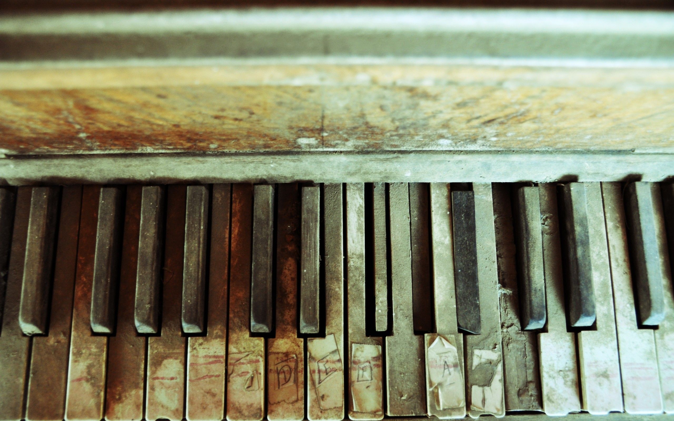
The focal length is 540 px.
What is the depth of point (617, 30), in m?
0.241
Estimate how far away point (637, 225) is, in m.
0.345
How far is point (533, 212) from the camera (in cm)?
34.6
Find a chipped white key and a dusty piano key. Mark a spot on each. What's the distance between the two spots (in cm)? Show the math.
Chipped white key: at (626, 316), depth: about 34.1 cm
Dusty piano key: at (446, 318), depth: about 33.6 cm
Difference across the image: about 11.4 cm
Depth difference = 34.1 - 33.6 = 0.5 cm
Total distance = sqrt(difference across the image^2 + depth difference^2) = sqrt(11.4^2 + 0.5^2) = 11.4 cm
